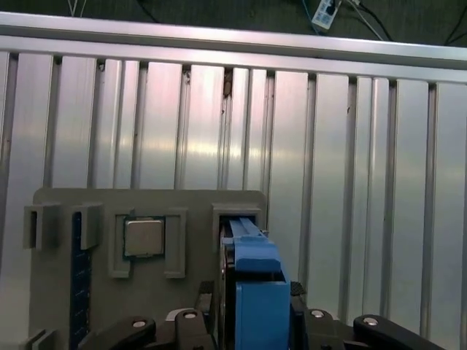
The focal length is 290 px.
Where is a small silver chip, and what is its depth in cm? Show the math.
Position in the image: (143, 233)
Opposite edges: (125, 238), (163, 238)
Span in pixels = 163 - 125 = 38 px
Real span ≈ 3.1 cm
Depth = focal length · real span / span in pixels = 290 · 3.1 / 38 = 23.7 cm
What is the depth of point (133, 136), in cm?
26.9
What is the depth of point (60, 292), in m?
0.252
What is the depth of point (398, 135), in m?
0.278
